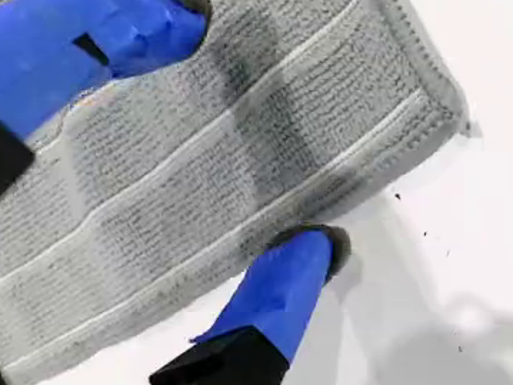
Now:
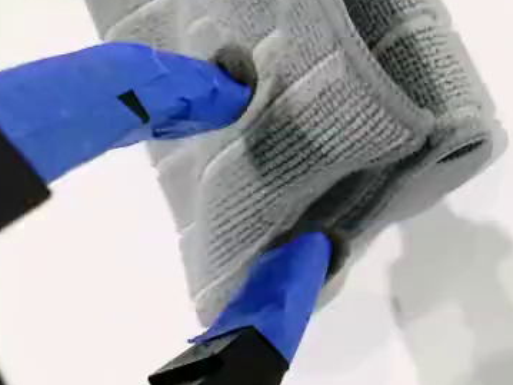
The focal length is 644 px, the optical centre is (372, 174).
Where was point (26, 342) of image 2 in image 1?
out of view
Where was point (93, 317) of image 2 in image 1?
out of view
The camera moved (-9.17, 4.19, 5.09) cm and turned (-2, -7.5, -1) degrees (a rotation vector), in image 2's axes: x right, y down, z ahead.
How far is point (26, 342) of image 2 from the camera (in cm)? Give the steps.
In image 1: out of view, so can't triangulate
Depth by eye ≈ 31.4 cm
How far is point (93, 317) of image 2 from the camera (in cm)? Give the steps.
In image 1: out of view, so can't triangulate
Depth by eye ≈ 27.9 cm
